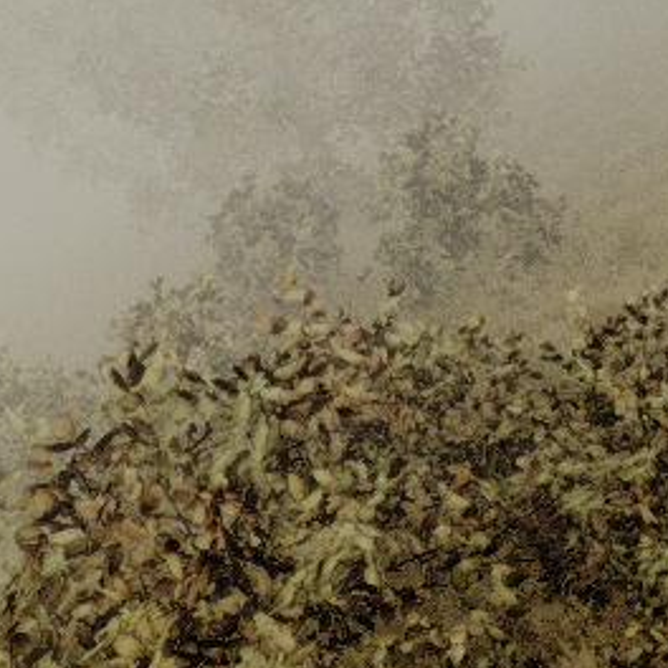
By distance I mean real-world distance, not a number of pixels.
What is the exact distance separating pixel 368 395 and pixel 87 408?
9.70 metres

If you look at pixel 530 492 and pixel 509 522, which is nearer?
pixel 530 492

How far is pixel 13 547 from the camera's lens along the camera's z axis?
444 inches

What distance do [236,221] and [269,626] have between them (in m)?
11.5

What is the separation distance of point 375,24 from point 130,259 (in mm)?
12704

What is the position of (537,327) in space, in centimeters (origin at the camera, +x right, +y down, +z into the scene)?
(277, -12, 1106)

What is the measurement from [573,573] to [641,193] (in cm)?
1053

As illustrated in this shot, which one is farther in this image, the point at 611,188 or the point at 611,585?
the point at 611,188

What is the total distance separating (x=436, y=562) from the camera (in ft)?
21.8

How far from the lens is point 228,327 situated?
11.5 metres

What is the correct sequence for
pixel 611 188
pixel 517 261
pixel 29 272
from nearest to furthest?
pixel 517 261 < pixel 611 188 < pixel 29 272

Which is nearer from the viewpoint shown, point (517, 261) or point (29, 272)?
point (517, 261)

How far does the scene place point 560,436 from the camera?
5625 millimetres

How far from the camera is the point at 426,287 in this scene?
1378cm

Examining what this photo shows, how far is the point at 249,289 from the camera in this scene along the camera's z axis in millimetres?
15505

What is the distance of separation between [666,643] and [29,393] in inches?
386

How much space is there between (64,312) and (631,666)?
22490 mm

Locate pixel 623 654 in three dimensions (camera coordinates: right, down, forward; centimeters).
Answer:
(189, 207, 546)

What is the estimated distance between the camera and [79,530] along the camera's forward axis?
4.15 m

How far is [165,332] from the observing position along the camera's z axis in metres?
11.3

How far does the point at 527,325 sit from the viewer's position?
35.8ft

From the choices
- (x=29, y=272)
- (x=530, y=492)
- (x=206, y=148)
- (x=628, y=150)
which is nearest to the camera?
(x=530, y=492)
